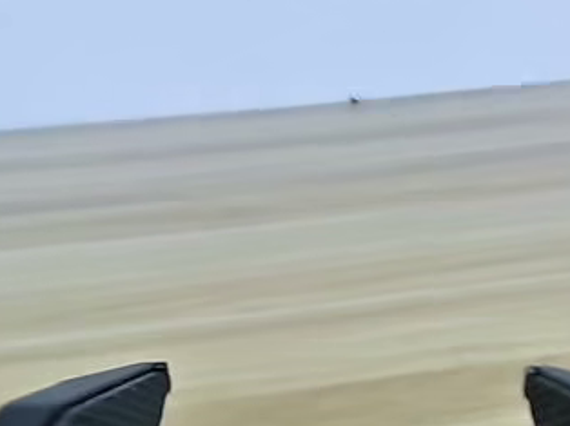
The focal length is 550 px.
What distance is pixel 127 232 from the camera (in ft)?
1.441

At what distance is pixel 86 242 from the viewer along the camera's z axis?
42.7 centimetres

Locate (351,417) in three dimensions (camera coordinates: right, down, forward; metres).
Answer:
(0.029, 0.090, 0.229)

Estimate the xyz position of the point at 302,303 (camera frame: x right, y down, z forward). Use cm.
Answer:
(1.0, 5.3, 32.0)

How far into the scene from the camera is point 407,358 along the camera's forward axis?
0.869 ft

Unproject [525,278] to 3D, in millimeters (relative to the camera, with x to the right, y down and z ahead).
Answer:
(147, 39, 324)

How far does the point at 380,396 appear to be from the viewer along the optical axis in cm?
24.0

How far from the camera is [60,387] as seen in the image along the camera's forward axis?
3.05 inches

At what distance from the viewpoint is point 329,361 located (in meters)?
0.267

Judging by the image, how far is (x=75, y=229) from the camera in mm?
452

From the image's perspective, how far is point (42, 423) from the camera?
2.58 inches

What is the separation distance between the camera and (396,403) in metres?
0.235
